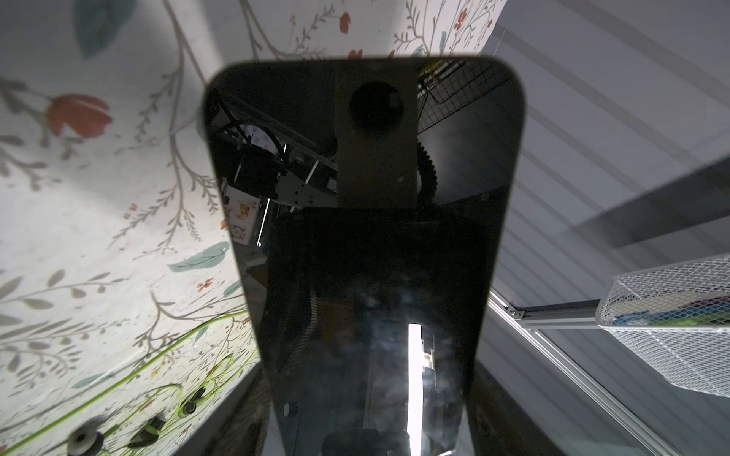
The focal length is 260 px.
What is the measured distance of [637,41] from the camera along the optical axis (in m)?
0.253

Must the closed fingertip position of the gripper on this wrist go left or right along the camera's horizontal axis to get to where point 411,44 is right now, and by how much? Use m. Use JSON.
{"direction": "right", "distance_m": 0.031}

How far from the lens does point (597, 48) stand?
0.904 ft

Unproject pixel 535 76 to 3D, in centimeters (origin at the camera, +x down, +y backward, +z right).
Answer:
(-18.4, -33.3, 22.3)

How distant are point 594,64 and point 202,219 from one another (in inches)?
16.06

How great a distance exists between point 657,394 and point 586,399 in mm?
172

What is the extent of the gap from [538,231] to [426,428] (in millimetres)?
521

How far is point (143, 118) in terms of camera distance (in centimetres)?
7.4

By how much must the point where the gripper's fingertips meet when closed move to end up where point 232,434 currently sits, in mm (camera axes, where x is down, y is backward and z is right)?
(2, 26, -36)

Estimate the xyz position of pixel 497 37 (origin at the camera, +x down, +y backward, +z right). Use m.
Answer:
(-0.234, -0.335, 0.174)

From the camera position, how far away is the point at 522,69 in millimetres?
339

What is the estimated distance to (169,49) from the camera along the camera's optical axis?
0.226 feet

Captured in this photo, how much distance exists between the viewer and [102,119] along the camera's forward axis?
0.067 m

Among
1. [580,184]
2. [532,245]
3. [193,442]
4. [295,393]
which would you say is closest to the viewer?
[193,442]

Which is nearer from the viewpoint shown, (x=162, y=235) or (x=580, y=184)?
(x=162, y=235)

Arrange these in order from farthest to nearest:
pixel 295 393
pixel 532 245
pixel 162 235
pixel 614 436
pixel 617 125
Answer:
pixel 614 436 > pixel 532 245 > pixel 617 125 > pixel 162 235 > pixel 295 393

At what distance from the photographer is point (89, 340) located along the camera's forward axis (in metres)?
0.112

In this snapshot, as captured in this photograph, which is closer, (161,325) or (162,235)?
(162,235)

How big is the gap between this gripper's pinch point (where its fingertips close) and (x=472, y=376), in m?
0.037

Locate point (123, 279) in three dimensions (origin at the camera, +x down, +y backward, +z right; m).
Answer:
(0.020, -0.106, -0.100)

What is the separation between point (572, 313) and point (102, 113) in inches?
29.34

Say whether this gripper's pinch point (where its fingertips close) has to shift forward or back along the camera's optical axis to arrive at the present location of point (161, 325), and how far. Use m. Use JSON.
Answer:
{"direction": "forward", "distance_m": 0.054}

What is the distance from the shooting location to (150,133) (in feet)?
0.258

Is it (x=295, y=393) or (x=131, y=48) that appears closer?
(x=131, y=48)

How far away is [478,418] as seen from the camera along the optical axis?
82 mm

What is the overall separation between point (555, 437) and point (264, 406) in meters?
0.923

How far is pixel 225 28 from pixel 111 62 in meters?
0.030
